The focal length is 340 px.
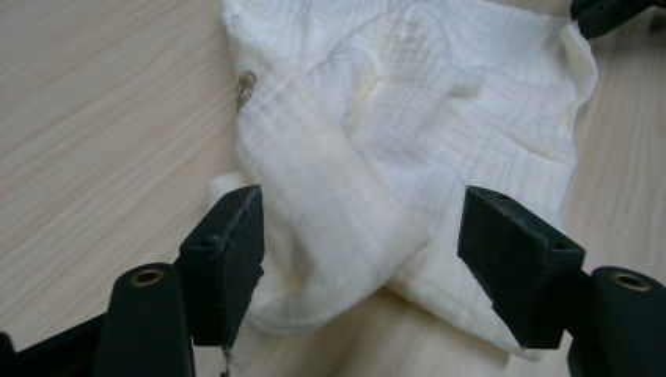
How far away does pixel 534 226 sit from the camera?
74 mm

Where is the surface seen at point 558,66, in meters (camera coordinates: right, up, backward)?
(0.162, 0.088, -0.243)

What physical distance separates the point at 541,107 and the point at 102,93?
0.275 metres

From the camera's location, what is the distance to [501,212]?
0.082 meters

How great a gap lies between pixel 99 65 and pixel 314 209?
7.42 inches

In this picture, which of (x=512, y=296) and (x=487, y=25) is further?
(x=487, y=25)

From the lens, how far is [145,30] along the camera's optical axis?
240 mm

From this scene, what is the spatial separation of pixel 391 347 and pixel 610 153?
0.578 feet

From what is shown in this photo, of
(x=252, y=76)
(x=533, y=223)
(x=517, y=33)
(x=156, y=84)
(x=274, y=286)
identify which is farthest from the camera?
(x=517, y=33)

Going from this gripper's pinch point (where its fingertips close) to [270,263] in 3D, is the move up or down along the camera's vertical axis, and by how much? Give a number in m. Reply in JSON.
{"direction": "down", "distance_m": 0.023}

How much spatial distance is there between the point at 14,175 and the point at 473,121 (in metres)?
0.255

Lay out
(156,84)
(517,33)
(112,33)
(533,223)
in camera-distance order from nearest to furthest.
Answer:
(533,223), (156,84), (112,33), (517,33)

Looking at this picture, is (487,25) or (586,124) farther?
(487,25)

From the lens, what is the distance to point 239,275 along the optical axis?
7.8 cm

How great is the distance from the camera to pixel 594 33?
228mm

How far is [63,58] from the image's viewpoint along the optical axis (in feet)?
0.724

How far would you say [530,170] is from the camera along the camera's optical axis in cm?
19.2

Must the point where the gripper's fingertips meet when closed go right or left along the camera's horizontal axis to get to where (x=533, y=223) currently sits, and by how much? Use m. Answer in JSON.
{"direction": "right", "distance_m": 0.035}

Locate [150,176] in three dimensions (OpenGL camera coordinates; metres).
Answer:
(-0.095, 0.006, -0.177)

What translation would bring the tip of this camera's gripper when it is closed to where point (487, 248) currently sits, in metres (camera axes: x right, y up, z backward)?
(0.030, -0.008, 0.027)

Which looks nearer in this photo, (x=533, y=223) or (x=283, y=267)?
(x=533, y=223)

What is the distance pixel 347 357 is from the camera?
0.138 metres

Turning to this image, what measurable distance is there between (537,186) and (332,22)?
0.175 m

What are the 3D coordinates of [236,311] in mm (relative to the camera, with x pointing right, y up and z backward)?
(-21, -27, -75)

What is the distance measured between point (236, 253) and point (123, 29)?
0.243m

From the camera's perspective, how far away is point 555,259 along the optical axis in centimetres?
6.7

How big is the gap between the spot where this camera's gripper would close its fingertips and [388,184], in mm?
71
